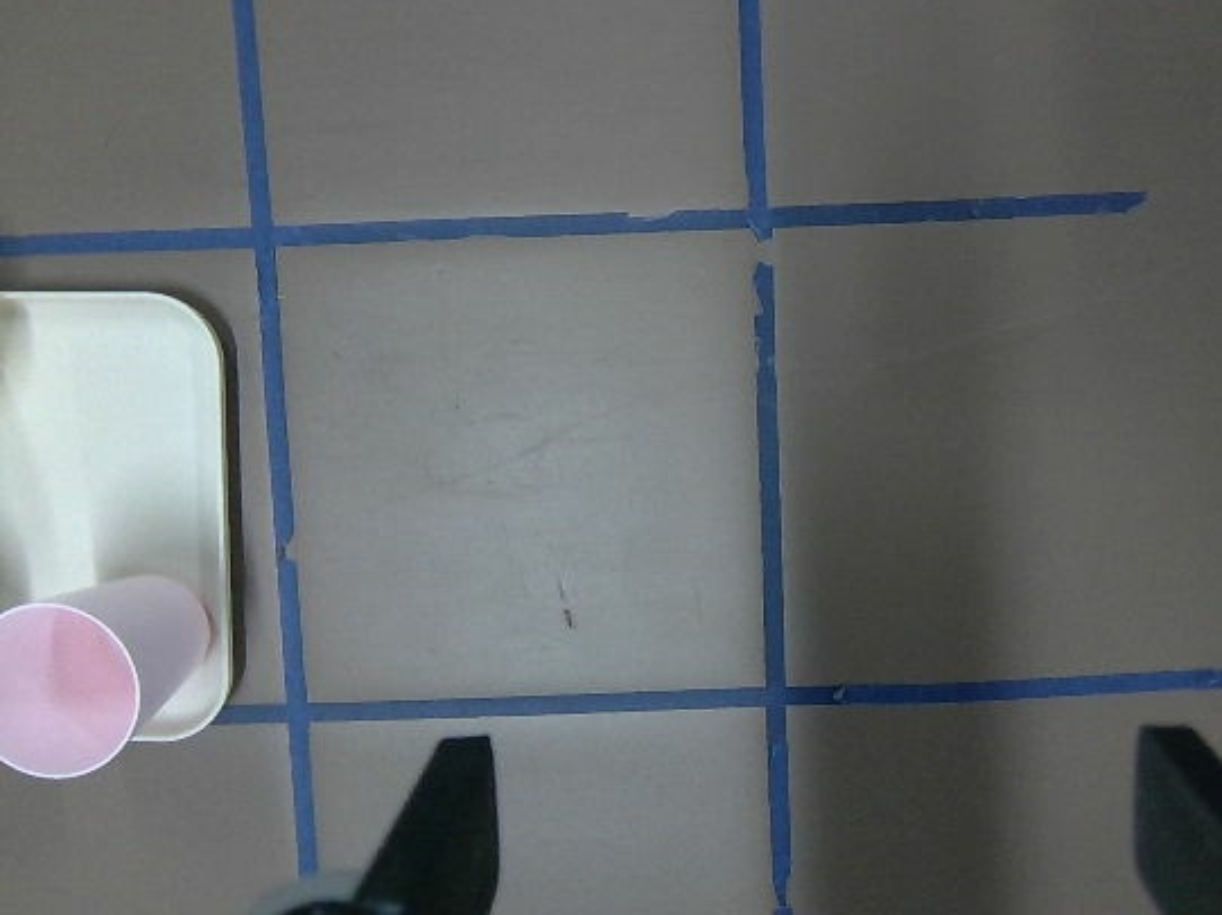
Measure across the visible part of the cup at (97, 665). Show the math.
True size ≈ 7.2 cm
Opposite edges: (77, 590), (121, 749)
Apparent size = √((121 - 77)² + (749 - 590)²) = 165 px
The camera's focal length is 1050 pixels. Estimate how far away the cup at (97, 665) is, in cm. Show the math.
Distance from the camera = focal length × true size / apparent size = 1050 × 7.2 / 165 = 45.8 cm
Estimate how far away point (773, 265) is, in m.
0.508
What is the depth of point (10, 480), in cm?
51.7
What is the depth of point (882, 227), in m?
0.506
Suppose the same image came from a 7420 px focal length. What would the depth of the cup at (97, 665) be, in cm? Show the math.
Distance from the camera = focal length × true size / apparent size = 7420 × 7.2 / 165 = 323.8 cm
